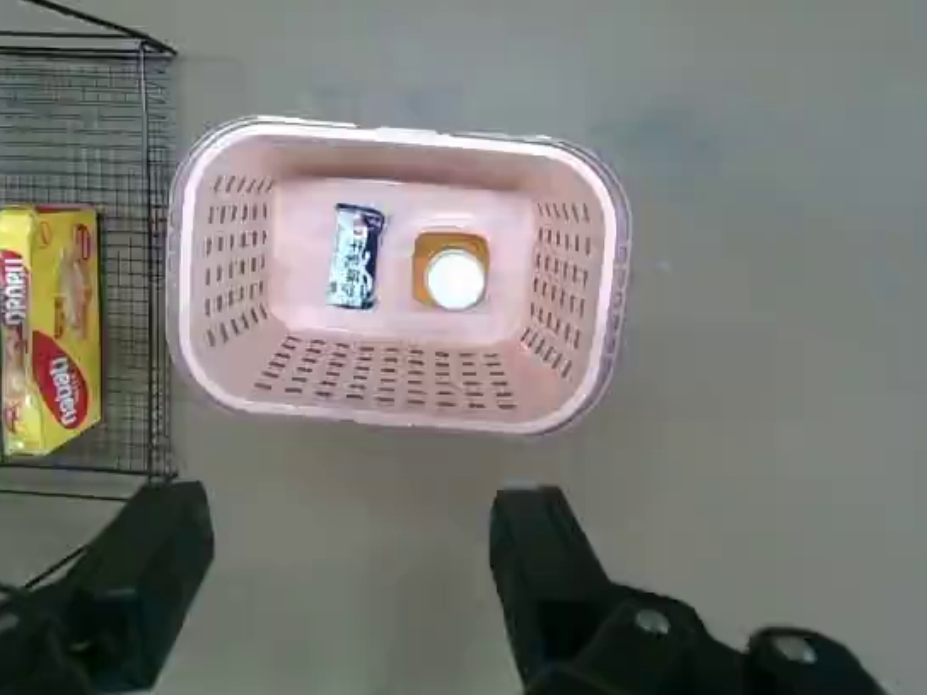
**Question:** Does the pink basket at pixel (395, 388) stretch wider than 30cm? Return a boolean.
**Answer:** False

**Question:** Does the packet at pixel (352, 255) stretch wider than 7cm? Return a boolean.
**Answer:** False

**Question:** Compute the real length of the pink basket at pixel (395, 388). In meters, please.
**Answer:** Around 0.298m.

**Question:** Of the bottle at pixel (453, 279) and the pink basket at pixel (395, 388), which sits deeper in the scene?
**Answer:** The pink basket.

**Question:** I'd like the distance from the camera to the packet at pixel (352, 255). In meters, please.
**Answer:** Around 0.576m.

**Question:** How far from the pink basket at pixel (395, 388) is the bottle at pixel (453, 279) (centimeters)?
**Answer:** Around 11.2cm.

